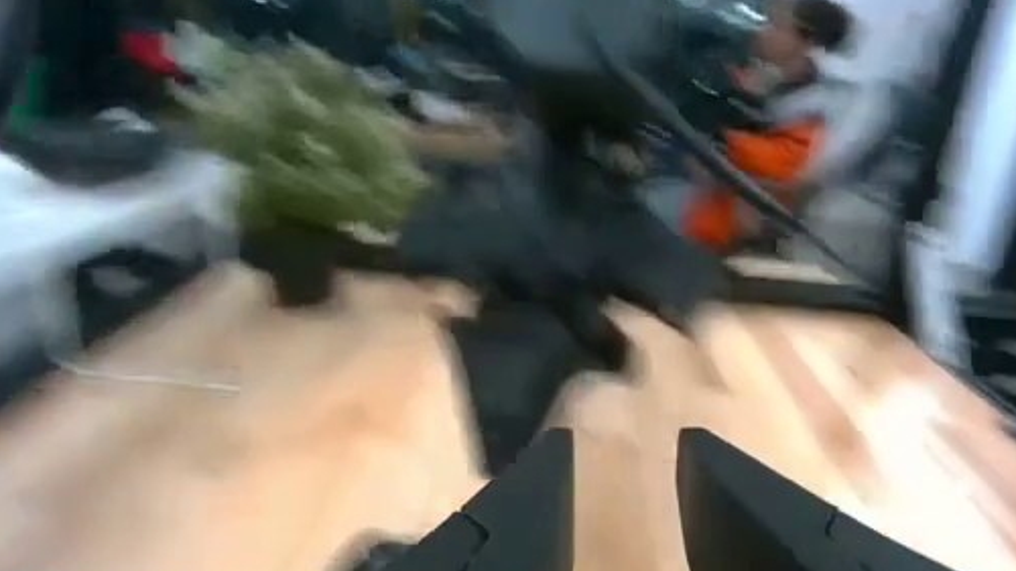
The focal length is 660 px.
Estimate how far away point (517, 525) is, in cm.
7.1
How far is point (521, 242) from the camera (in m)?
0.294
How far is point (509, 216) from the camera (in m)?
0.291
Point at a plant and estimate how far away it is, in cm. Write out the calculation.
Pixel: (287, 114)
Endpoints: (263, 52), (347, 226)
Apparent size = √((347 − 263)² + (226 − 52)²) = 193 px
True size ≈ 15.5 cm
Depth = focal length × true size ÷ apparent size = 660 × 15.5 ÷ 193 = 53.0 cm
